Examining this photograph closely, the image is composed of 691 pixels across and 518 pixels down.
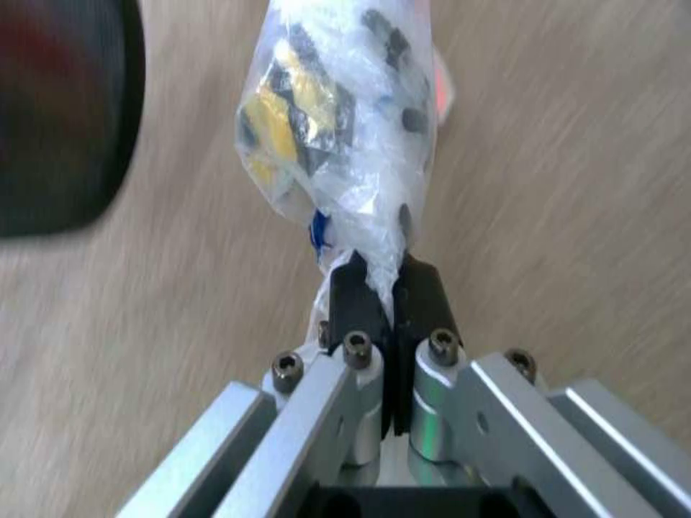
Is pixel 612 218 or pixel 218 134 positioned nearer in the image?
pixel 612 218

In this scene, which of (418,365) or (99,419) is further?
(99,419)

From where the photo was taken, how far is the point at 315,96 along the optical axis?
4.66 inches

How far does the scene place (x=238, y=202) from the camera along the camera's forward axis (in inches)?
13.94

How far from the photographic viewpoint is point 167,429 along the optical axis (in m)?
0.324

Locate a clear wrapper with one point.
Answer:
(346, 123)

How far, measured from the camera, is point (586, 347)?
0.242 metres

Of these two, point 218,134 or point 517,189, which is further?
point 218,134

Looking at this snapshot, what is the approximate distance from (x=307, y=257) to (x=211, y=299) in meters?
0.103

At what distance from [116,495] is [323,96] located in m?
0.355

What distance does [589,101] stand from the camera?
0.274 metres

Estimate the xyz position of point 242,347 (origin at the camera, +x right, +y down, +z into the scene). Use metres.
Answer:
(-0.094, 0.060, 0.320)

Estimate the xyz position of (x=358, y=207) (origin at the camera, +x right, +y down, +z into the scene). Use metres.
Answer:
(0.004, -0.013, 0.117)

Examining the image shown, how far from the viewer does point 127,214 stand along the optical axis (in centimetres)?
39.5

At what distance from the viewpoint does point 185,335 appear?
0.341 meters

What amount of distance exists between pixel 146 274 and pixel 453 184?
316 millimetres

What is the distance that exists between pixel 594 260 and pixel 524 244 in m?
0.047

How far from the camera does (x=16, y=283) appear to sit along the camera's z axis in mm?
422
